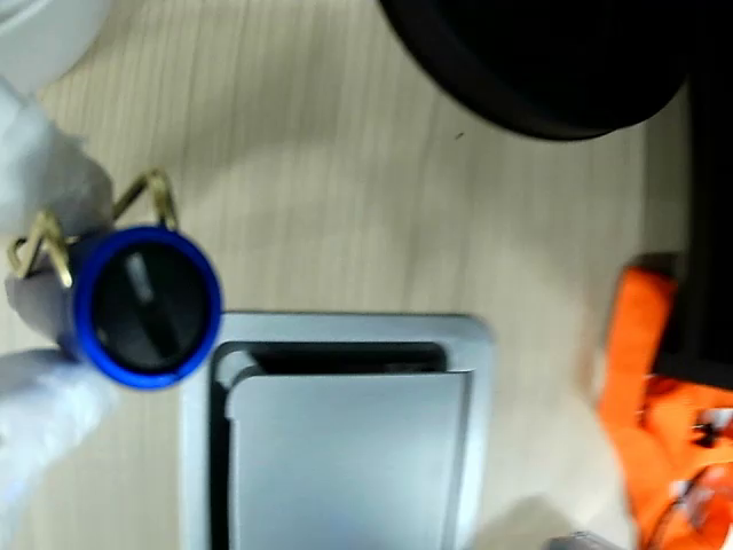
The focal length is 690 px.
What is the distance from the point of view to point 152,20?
202 mm

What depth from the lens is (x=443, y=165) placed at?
247 mm

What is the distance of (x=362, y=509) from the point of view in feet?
0.797

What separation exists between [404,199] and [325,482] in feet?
0.345

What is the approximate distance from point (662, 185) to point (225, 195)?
197 millimetres

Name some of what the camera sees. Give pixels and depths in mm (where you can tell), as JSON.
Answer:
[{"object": "blue pen", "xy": [147, 304]}, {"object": "grey metal plate", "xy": [344, 435], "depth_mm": 238}]

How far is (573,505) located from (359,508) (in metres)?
0.104

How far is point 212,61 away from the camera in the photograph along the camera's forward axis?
211 millimetres

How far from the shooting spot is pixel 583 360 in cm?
28.3

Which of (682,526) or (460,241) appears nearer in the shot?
(460,241)

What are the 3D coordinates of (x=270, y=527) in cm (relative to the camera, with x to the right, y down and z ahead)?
(-4.6, 8.5, 22.9)

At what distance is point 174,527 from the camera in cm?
21.6

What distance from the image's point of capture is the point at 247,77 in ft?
0.709

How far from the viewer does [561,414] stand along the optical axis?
278mm

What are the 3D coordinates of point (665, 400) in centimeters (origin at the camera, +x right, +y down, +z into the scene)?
(12.8, 5.2, 30.0)

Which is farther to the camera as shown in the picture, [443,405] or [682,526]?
[682,526]
